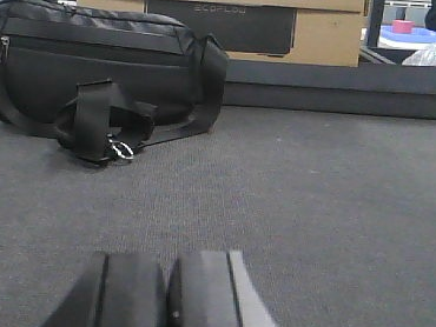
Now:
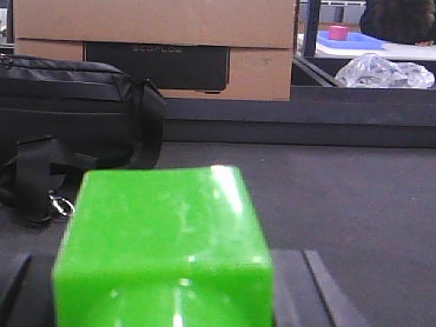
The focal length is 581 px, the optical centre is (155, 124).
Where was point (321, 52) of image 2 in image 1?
[383, 44]
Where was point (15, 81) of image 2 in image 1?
[78, 28]
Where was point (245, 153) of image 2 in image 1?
[309, 119]
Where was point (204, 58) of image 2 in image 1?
[269, 19]
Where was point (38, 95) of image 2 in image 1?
[99, 44]
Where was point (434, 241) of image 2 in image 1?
out of view
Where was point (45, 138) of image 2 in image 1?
[106, 81]
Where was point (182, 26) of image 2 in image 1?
out of view
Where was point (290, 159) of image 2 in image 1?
[357, 126]
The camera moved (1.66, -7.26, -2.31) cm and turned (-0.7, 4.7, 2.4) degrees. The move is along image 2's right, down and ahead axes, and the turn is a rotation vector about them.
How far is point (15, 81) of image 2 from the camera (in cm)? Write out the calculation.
Match in image 1: (78, 28)
Lens distortion: small
Without the rotation = (78, 28) rotated by (0.7, -4.7, -2.4) degrees = (24, 24)
Disparity in y = 24 - 81 = -57 px
Pixels from centre = 24 - 124 = -100 px
Depth = (focal length * move down - pixels from centre * move ahead) / disparity = (581 * (-7.26) - (-100) * (-2.31)) / (-57) = (-4218.06 - 231) / (-57) = -4449.06 / (-57) = 78.1 cm
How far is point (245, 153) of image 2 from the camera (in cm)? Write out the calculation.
Match in image 1: (309, 119)
Lens distortion: small
Without the rotation = (309, 119) rotated by (0.7, -4.7, -2.4) degrees = (259, 107)
Disparity in y = 107 - 153 = -46 px
Pixels from centre = 107 - 124 = -17 px
Depth = (focal length * move down - pixels from centre * move ahead) / disparity = (581 * (-7.26) - (-17) * (-2.31)) / (-46) = (-4218.06 - 39.27) / (-46) = -4257.33 / (-46) = 92.6 cm
